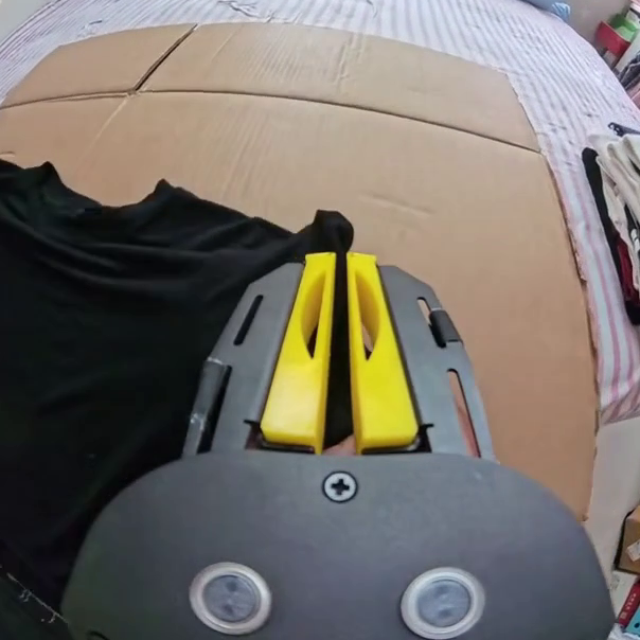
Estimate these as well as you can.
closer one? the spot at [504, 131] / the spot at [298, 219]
The spot at [298, 219].
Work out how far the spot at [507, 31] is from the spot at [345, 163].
838 mm.
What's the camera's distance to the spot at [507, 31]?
468 mm.
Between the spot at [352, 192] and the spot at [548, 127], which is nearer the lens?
The spot at [352, 192].
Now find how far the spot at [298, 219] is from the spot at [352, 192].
63 mm.
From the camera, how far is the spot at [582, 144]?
349 mm.
